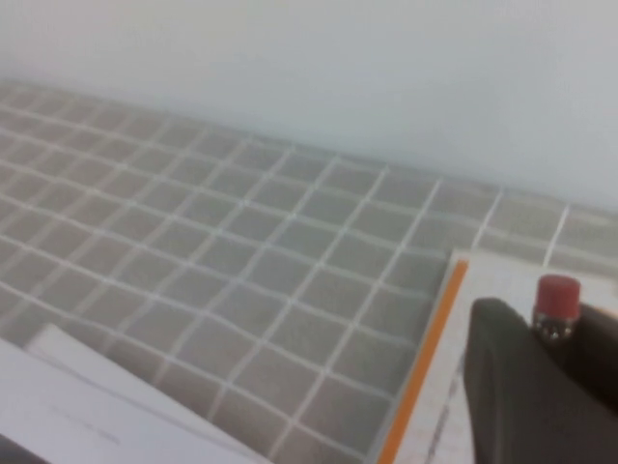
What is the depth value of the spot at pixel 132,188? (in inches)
21.2

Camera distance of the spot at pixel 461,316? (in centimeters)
36.0

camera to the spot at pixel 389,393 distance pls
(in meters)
0.349

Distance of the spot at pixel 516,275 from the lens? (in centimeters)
37.8

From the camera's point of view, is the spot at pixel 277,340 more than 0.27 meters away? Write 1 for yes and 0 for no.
1

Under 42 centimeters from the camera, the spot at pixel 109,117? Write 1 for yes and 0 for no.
0

